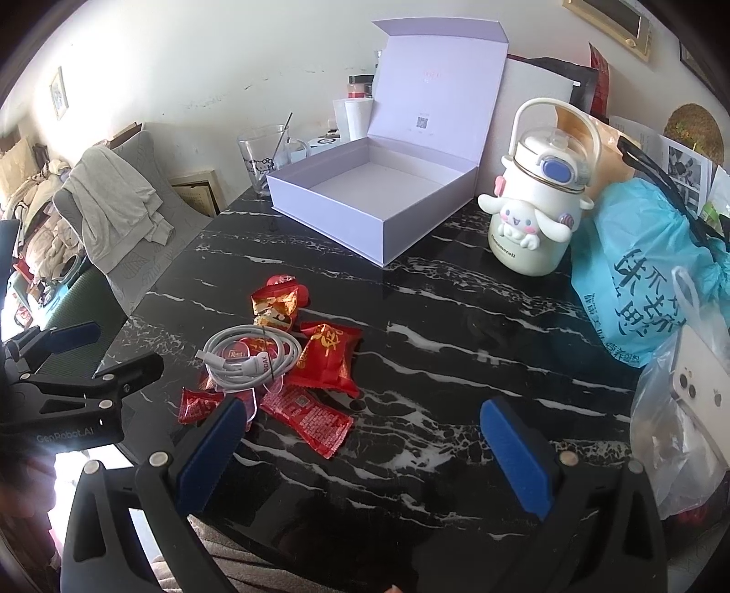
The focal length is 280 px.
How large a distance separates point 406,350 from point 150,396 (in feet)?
0.835

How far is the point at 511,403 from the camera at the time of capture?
198mm

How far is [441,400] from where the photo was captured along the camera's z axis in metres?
0.206

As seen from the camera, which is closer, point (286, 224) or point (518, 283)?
point (518, 283)

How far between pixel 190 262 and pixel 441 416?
0.361 metres

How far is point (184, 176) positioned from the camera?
0.843 metres

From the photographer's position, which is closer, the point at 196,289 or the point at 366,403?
the point at 366,403

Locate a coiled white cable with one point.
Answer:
[249,356]

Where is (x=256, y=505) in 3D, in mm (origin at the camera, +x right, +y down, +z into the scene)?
(-78, 138, 159)

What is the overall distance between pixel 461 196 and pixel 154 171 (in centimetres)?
100.4

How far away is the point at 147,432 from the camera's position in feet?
0.619

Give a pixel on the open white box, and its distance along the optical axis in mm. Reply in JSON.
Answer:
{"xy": [365, 196], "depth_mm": 393}

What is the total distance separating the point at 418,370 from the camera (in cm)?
22.4

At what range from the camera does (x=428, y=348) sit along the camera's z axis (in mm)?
235

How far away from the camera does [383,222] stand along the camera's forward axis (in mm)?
255

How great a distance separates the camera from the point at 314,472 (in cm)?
17.6

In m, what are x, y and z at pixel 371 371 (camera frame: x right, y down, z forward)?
(0.007, 0.045, 0.225)

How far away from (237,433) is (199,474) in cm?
2.9
